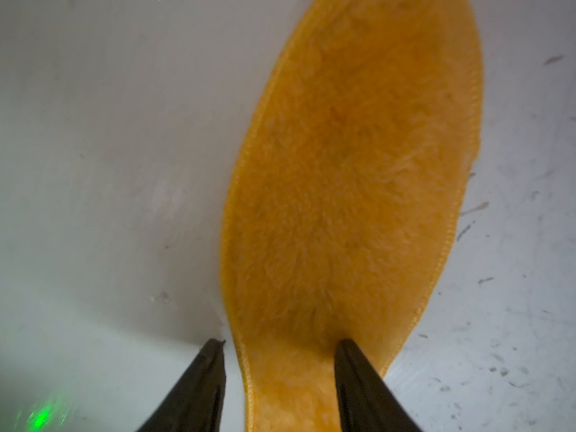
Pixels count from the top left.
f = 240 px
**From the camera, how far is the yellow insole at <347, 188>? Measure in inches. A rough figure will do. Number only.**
3

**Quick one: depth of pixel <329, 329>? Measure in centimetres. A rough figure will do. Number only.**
10

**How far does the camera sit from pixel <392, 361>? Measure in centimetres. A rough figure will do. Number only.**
11

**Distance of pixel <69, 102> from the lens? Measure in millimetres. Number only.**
68

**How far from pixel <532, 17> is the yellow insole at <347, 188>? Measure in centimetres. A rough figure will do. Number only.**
7

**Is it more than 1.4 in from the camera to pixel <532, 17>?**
yes

